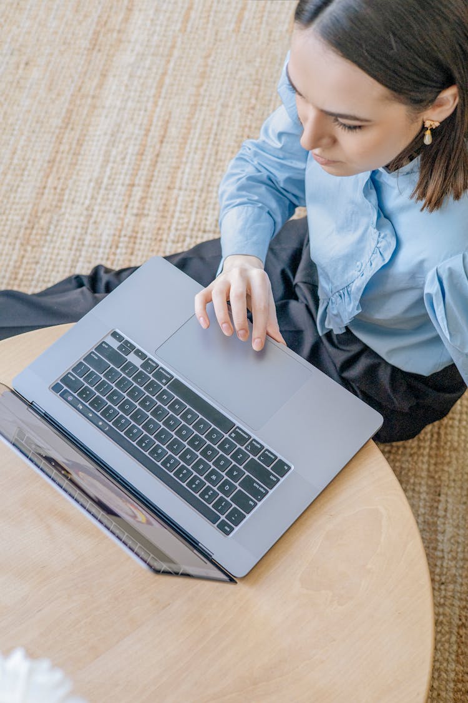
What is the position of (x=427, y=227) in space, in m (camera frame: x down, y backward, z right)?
(-0.15, -0.72, 0.23)

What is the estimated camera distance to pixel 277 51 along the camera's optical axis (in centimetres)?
166

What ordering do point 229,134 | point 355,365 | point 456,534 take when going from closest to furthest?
point 355,365 → point 456,534 → point 229,134

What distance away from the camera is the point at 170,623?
0.61m

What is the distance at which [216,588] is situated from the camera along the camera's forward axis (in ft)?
2.06

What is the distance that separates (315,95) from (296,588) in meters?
0.49

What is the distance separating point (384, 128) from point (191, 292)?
308 mm

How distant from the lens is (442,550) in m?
1.19

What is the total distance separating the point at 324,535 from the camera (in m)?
0.65

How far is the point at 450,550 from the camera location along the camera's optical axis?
1193 millimetres

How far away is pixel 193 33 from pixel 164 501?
149 cm

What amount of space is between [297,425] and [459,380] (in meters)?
0.37

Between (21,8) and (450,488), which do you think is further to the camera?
(21,8)

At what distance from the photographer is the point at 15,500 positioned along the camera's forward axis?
0.68m

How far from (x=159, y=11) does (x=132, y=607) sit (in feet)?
5.50

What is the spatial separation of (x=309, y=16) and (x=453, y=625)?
106cm

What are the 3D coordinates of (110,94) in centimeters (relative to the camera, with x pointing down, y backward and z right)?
(-70, -166, -34)

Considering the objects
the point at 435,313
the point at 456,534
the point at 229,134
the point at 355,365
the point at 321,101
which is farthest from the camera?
the point at 229,134

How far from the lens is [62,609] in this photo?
0.62m

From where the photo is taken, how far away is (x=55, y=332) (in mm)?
776

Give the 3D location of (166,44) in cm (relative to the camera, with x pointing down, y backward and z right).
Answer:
(-86, -170, -19)

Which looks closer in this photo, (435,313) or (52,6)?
(435,313)
